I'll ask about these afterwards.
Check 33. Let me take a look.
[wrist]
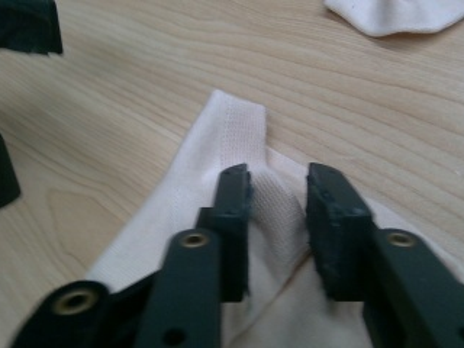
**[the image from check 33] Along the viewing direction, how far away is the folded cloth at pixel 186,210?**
9.9 cm or so.

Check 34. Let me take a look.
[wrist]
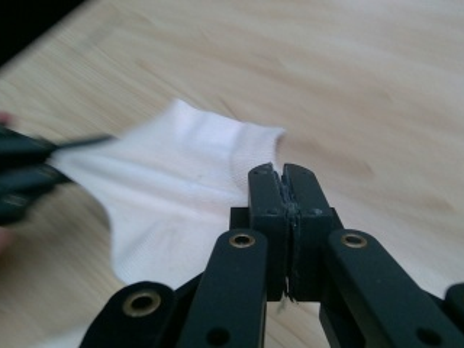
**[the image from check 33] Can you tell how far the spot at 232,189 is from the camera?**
8.2 cm.

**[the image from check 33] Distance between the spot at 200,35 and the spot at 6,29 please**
Somewhere around 9.1 cm.

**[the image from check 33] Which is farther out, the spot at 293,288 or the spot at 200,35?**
Farther: the spot at 200,35

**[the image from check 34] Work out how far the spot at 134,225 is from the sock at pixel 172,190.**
My estimate is 3.5 cm.

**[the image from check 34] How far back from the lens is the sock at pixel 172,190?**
It's 22.2 cm away.

